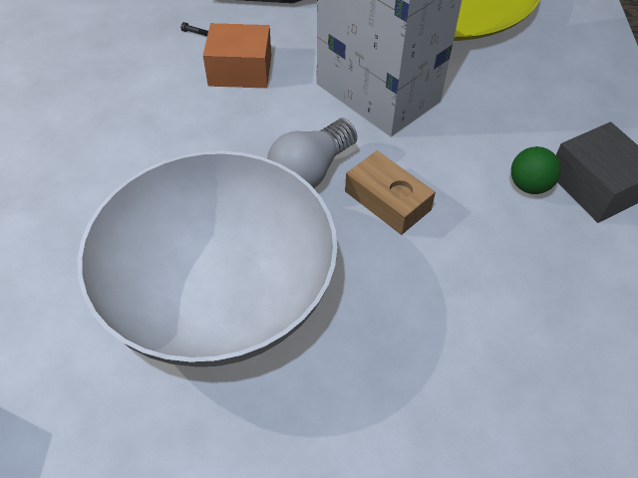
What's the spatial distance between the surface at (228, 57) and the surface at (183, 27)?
10.6cm

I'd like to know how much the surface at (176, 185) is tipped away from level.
66 degrees

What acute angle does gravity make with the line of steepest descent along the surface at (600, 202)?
0 degrees

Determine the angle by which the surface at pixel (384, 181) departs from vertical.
89 degrees

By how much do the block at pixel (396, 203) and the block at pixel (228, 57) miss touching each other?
14.4cm

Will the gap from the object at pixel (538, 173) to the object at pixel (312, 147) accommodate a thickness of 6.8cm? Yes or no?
yes

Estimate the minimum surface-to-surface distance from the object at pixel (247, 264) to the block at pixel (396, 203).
6.0cm

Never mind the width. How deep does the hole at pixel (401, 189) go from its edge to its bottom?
0.6cm

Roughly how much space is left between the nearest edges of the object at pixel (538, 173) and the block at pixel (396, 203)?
7.2cm

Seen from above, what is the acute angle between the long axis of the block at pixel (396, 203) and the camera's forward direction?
45 degrees

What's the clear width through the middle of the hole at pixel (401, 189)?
1.9cm

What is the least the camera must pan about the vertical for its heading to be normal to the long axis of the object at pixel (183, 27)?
23 degrees

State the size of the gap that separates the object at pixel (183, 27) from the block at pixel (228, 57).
1.9cm

